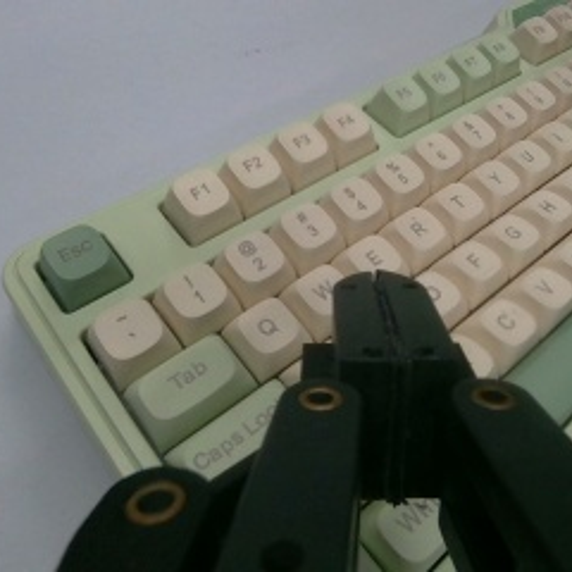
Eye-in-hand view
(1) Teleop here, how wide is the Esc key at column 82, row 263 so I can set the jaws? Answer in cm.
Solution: 2.0
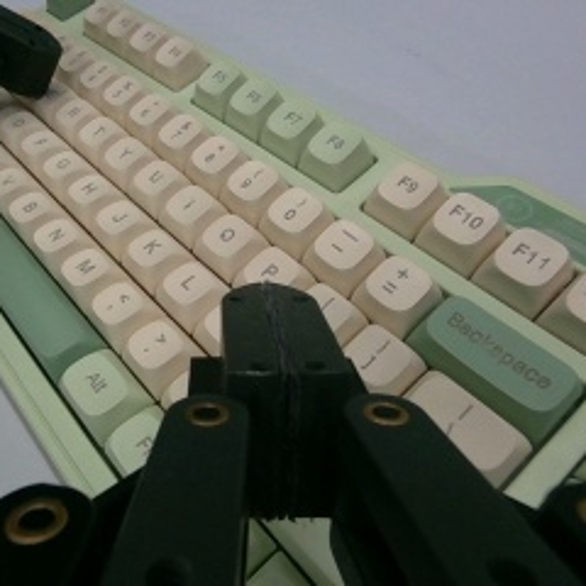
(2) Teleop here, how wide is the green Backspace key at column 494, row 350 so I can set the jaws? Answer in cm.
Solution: 1.8
